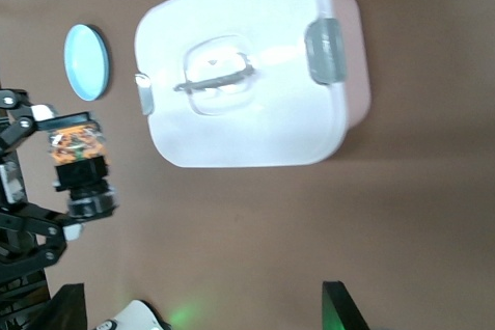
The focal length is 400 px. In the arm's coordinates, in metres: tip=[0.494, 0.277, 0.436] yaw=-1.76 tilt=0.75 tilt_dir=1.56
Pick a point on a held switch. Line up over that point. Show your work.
Held switch: pixel (79, 145)
Going straight down, the gripper lands at: (466, 127)
Error right in the image ≈ -0.168 m
Error up in the image ≈ 0.026 m (as if seen from straight overhead; perspective puts the point's pixel below the landing spot)
Image right, in the arm's axes = (cos(yaw), sin(yaw)) = (cos(-1.76), sin(-1.76)) = (-0.188, -0.982)
Image up, in the arm's axes = (-sin(yaw), cos(yaw)) = (0.982, -0.188)
Move = error right × image right + error up × image up = -0.168 × (-0.188, -0.982) + 0.026 × (0.982, -0.188) = (0.057, 0.160) m
New position = tip + move = (0.494, 0.277) + (0.057, 0.160) = (0.551, 0.437) m
Length of the move = √(0.057² + 0.160²) = 0.170 m
Lined up already (within 0.02 m)? 0.170 ≥ 0.02, so no
